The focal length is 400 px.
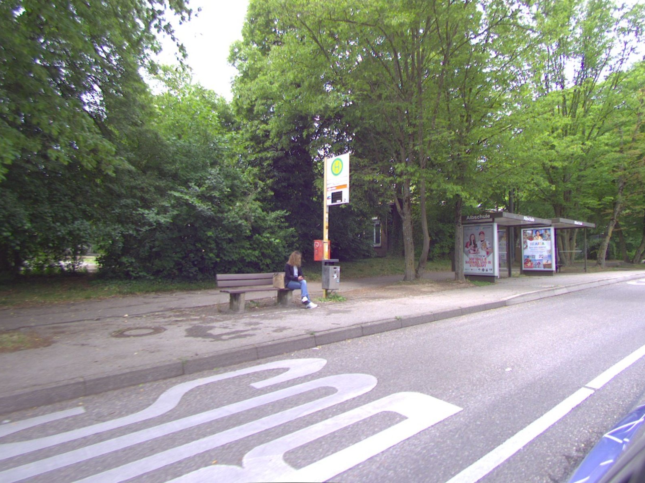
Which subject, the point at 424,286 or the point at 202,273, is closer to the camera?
the point at 424,286

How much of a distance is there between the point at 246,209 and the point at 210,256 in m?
2.11

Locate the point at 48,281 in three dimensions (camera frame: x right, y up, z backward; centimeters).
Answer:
(-877, -123, -1227)

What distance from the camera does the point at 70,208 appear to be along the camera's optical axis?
37.0 ft

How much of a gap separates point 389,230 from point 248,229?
13999 mm

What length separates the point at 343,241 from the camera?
18857 millimetres

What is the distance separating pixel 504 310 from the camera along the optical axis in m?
8.89

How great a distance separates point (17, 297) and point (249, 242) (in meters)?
7.50

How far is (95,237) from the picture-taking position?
37.5 ft

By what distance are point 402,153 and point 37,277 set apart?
1369 cm

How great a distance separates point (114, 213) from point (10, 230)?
2964 mm

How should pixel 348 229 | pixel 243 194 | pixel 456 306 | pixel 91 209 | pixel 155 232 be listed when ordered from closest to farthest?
pixel 456 306 < pixel 91 209 < pixel 155 232 < pixel 243 194 < pixel 348 229

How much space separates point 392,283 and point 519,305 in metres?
4.68

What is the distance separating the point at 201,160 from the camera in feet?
47.9

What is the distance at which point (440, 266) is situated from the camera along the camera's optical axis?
22.4 meters

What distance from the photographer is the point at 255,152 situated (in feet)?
54.1

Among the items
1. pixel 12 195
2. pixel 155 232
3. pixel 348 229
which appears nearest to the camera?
pixel 12 195

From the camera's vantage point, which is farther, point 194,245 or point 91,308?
point 194,245

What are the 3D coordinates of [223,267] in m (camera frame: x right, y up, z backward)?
(-3.56, -0.89, -14.26)

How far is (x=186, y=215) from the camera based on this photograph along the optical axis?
12886 millimetres

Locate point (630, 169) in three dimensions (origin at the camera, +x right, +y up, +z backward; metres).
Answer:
(17.23, 3.89, -23.66)

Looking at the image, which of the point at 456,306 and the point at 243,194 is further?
the point at 243,194

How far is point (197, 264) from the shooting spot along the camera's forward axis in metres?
13.7
